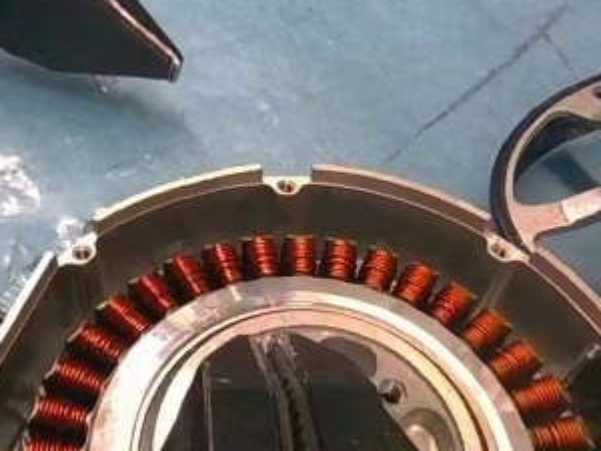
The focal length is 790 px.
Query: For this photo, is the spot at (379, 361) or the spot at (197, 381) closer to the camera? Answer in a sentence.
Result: The spot at (197, 381) is nearer.
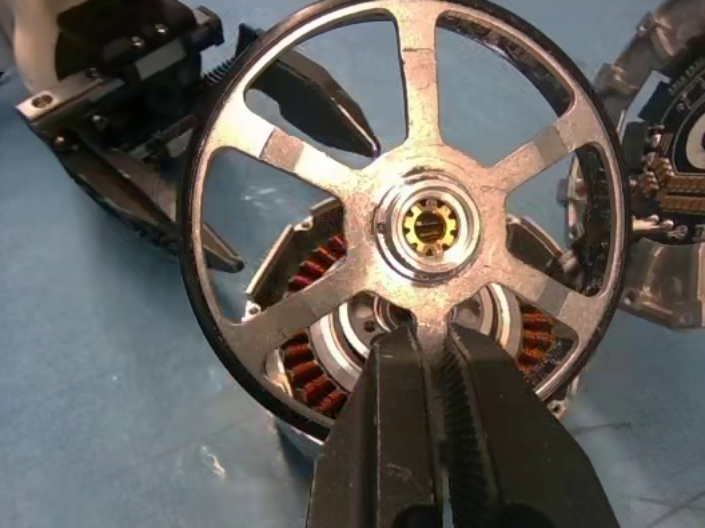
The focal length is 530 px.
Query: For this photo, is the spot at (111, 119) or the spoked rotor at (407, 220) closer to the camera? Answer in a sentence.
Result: The spoked rotor at (407, 220) is nearer.
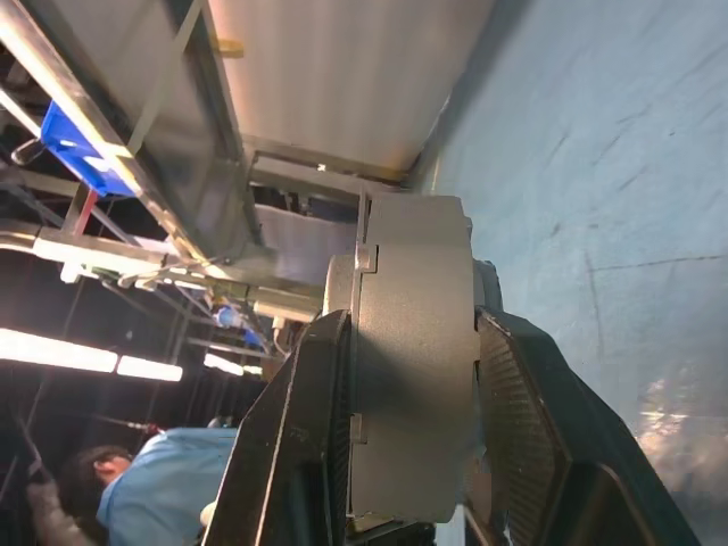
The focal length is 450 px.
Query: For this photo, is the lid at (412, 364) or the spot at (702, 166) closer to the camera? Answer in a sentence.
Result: The lid at (412, 364) is nearer.
